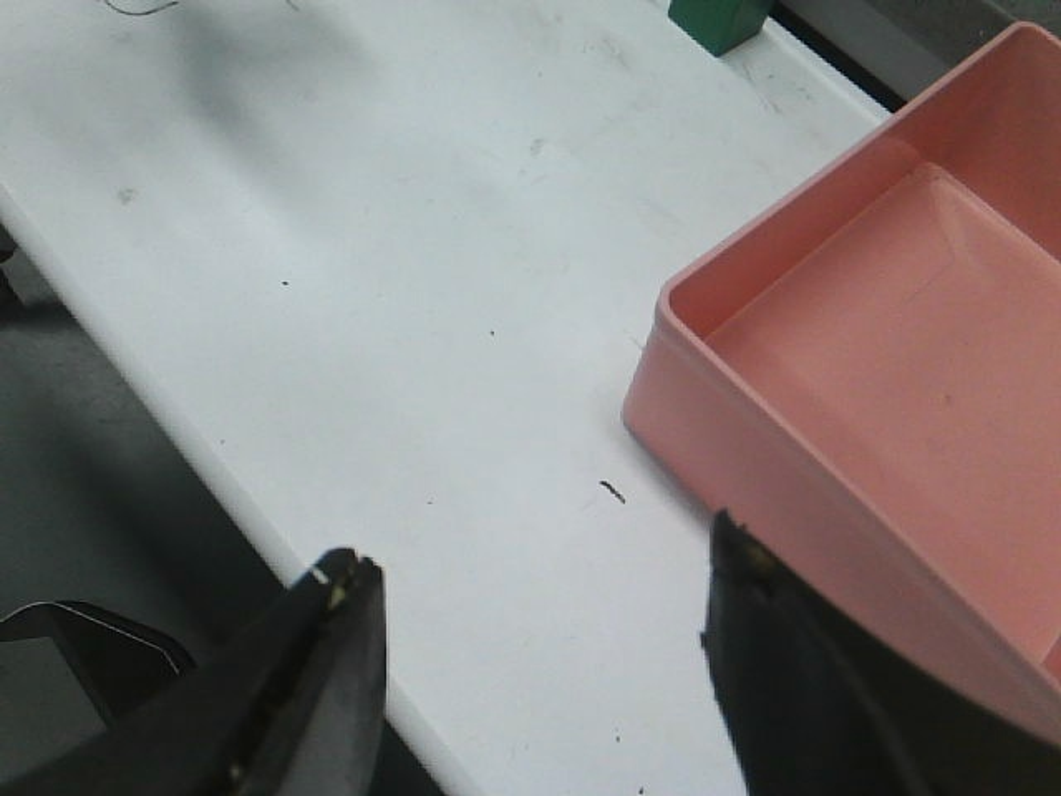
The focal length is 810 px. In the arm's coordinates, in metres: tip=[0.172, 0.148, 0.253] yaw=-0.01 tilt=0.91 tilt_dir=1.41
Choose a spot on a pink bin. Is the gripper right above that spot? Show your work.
Pink bin: pixel (862, 367)
Spot straight below the gripper: (434, 772)
Error right in the image ≈ 0.220 m
Error up in the image ≈ 0.197 m
Image right, in the arm's axes = (cos(yaw), sin(yaw)) = (cos(-0.01), sin(-0.01)) = (1.000, -0.010)
Image up, in the arm's axes = (-sin(yaw), cos(yaw)) = (0.010, 1.000)
Move = error right × image right + error up × image up = 0.220 × (1.000, -0.010) + 0.197 × (0.010, 1.000) = (0.222, 0.195) m
Target = tip + move = (0.172, 0.148) + (0.222, 0.195) = (0.394, 0.343) m
Distance to move = √(0.222² + 0.195²) = 0.295 m
Lined up (within 0.02 m)? 0.295 ≥ 0.02, so no
